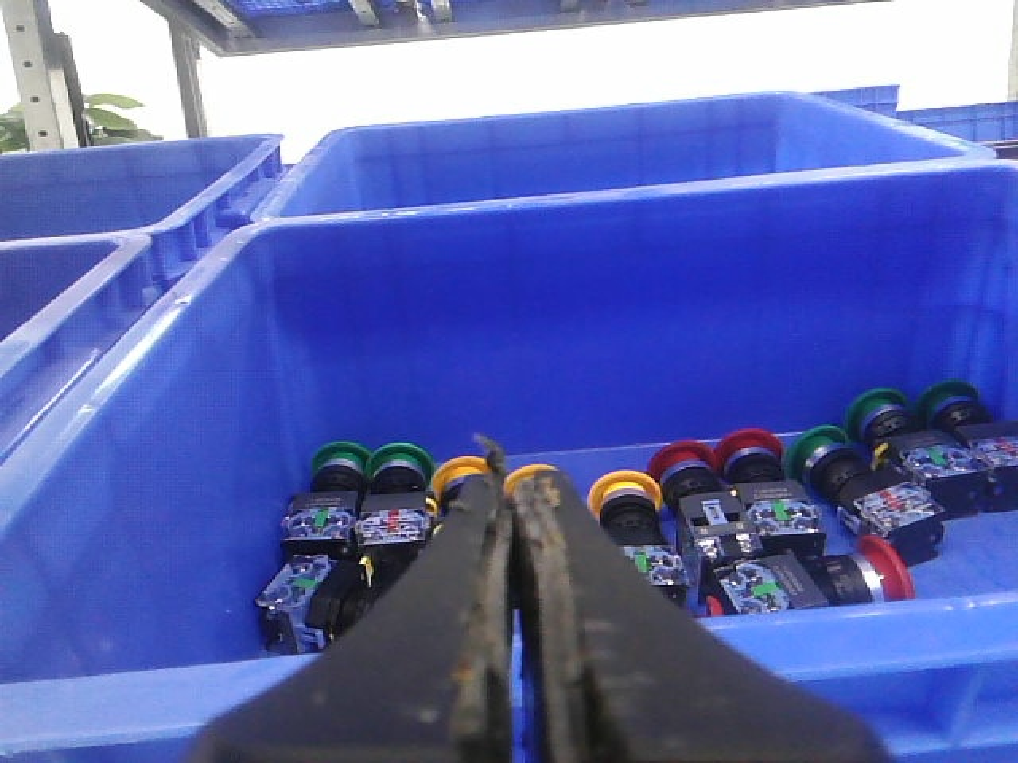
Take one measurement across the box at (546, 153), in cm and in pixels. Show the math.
Physical span ≈ 42.6 cm
Endpoints: (288, 175), (905, 124)
Span in pixels = √((905 - 288)² + (175 - 124)²) = 619 px
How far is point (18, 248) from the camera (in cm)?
40.8
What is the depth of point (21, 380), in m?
0.29
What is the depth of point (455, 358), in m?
0.44
